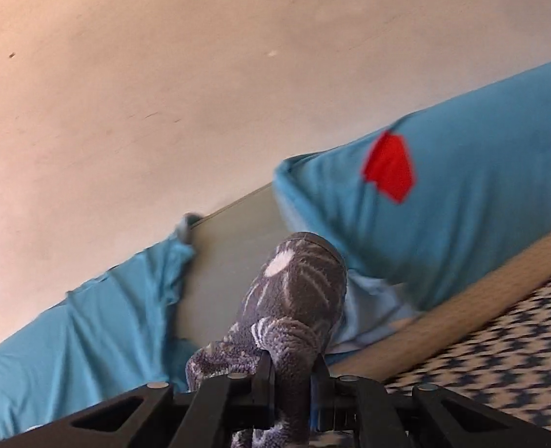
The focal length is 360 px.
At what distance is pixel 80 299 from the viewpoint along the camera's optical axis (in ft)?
1.049

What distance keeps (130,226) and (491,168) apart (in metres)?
0.373

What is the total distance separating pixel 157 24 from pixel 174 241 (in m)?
0.240

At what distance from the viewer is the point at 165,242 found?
0.320 m

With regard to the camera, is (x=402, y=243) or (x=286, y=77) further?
(x=286, y=77)

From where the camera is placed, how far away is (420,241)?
29.5 centimetres

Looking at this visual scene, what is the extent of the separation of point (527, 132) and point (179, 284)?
0.369 m

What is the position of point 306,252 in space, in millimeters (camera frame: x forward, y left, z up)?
(148, -13, -11)

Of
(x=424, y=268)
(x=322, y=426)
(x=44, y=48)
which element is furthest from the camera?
(x=44, y=48)

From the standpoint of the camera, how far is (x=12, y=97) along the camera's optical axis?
331mm

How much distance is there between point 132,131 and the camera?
359mm

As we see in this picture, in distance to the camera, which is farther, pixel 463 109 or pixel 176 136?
pixel 176 136

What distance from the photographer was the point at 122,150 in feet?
1.188

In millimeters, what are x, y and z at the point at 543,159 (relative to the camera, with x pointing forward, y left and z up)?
(294, -271, 76)

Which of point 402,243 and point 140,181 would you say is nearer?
point 402,243

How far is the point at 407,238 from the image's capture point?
11.63 inches

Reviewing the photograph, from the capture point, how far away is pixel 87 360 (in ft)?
0.986

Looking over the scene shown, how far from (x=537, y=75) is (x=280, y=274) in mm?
393

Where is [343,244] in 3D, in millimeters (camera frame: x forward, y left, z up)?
(288, -54, -16)

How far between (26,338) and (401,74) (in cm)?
51.3

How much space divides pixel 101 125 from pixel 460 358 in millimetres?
409

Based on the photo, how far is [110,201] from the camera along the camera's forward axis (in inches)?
14.60

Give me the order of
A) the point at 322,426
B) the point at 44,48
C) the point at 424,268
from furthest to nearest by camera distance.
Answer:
the point at 44,48 → the point at 424,268 → the point at 322,426
